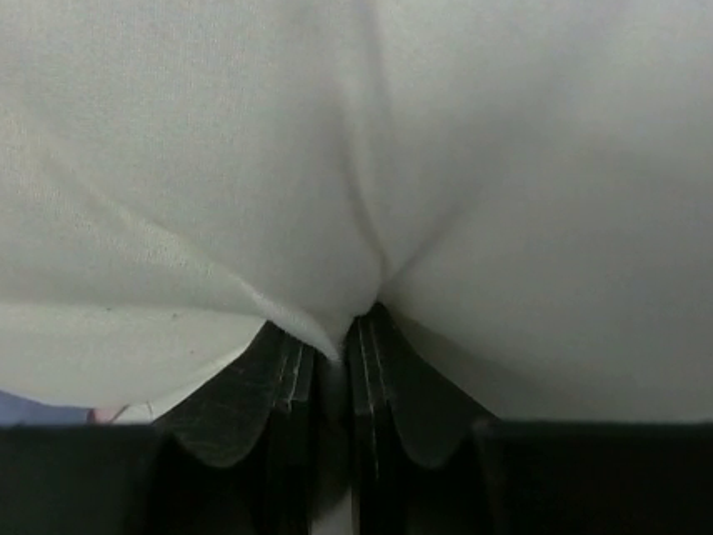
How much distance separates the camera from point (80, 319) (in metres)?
0.152

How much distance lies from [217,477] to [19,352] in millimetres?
137

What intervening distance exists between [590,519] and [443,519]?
0.054ft

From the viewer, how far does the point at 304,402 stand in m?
0.088

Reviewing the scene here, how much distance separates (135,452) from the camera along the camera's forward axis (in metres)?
0.031

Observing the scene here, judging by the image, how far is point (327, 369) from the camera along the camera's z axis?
0.380ft

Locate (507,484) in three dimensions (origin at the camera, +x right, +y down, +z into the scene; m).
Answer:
(0.007, 0.010, 0.031)

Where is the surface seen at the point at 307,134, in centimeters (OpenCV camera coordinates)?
(-1.0, -2.7, 13.1)

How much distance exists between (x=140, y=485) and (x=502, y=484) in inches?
0.66

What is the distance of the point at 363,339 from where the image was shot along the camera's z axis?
4.46 inches

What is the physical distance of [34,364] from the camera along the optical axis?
0.155 meters

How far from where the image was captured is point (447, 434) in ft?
0.241

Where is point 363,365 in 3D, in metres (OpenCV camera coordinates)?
(0.001, 0.015, 0.101)

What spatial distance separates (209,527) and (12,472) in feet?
0.053

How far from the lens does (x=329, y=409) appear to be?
0.380ft

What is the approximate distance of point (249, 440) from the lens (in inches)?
2.77
